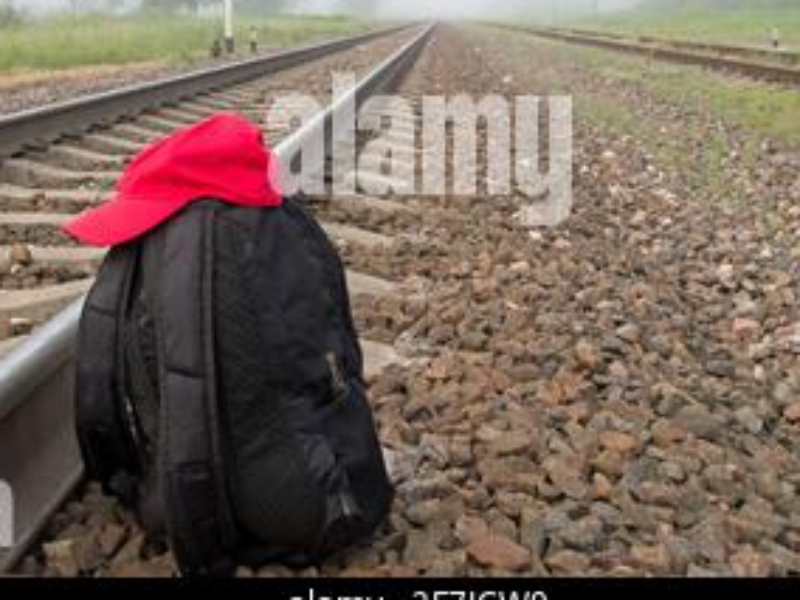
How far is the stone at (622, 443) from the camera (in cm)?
214.1
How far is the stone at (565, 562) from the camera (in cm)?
168.7
